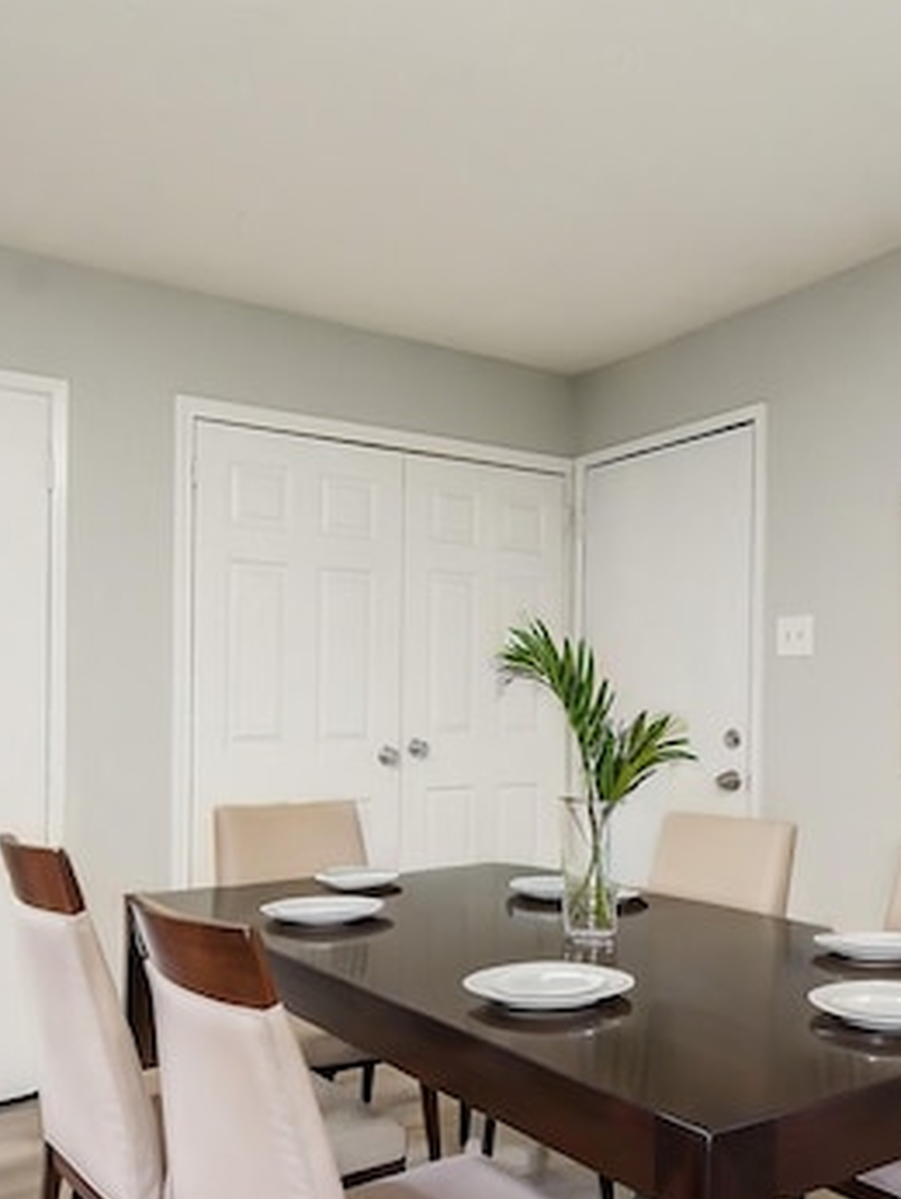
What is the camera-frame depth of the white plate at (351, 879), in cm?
241.8
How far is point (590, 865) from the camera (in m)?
1.85
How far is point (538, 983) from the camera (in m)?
1.53
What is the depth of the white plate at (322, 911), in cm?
205.5
